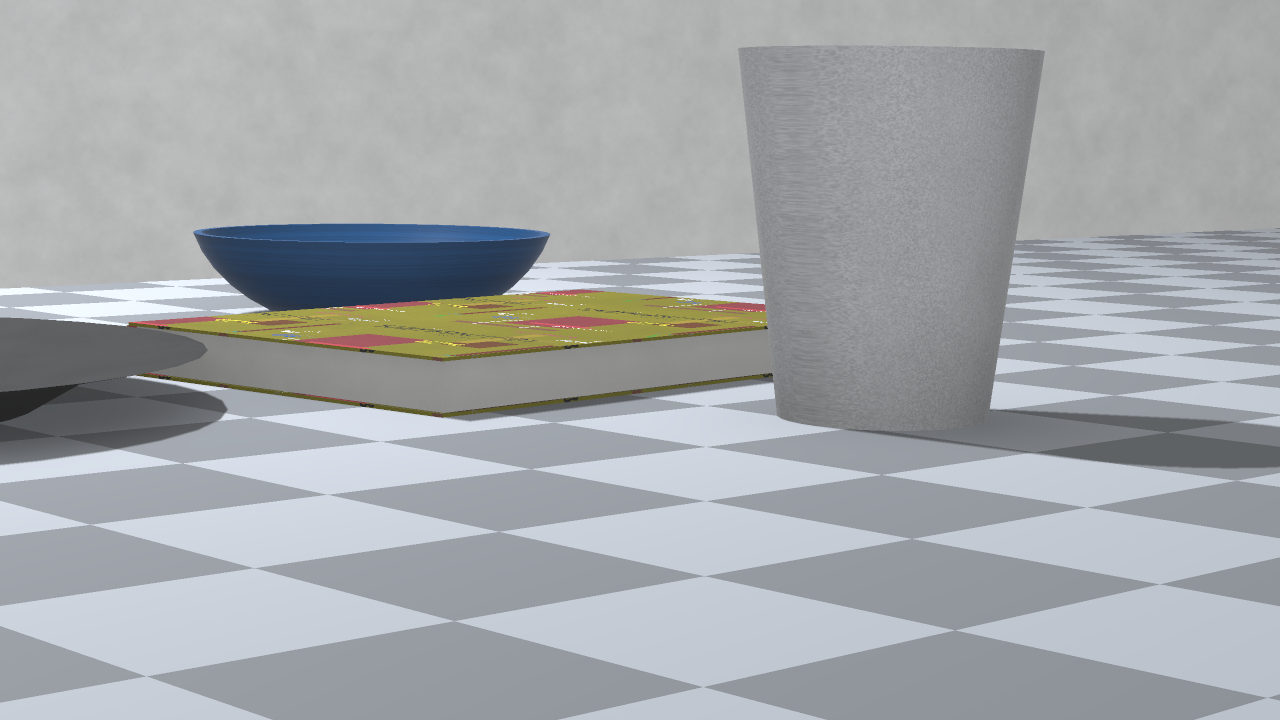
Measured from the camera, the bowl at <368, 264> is 85.1 cm away.
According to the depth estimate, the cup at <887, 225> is 60.0 cm from the camera.
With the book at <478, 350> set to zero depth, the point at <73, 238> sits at 270.3 cm.
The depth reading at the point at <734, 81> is 365.7 cm.
